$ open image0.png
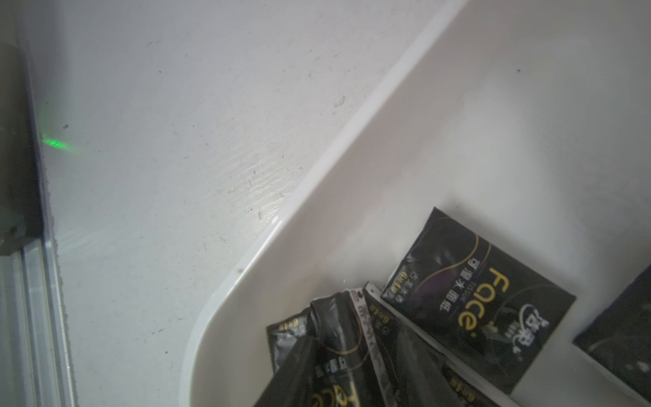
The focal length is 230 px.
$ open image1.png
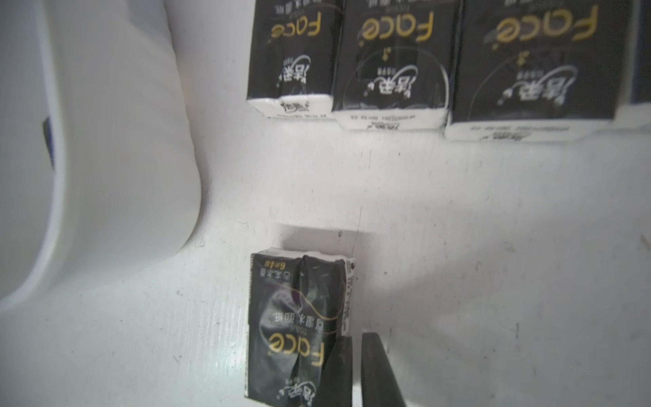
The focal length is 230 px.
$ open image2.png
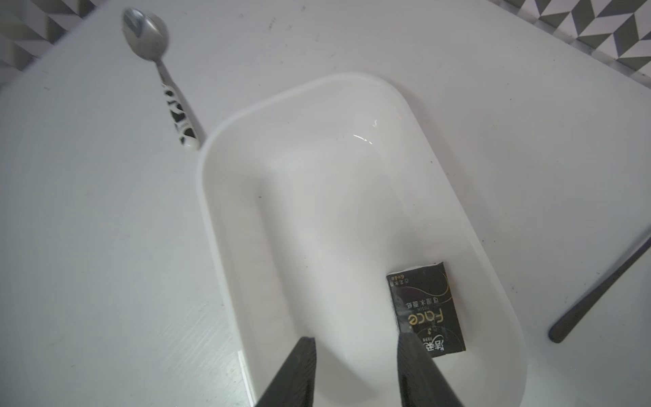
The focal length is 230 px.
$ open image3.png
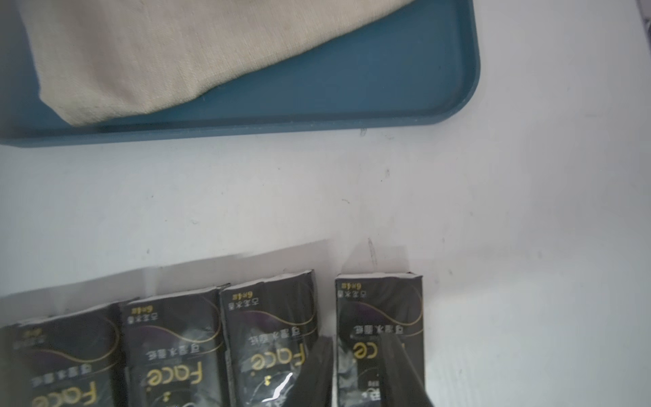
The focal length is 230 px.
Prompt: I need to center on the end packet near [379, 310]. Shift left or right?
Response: right

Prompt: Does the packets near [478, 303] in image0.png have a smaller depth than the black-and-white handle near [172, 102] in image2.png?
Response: Yes

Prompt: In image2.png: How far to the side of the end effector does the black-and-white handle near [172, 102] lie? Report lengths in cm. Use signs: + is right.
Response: -18.9

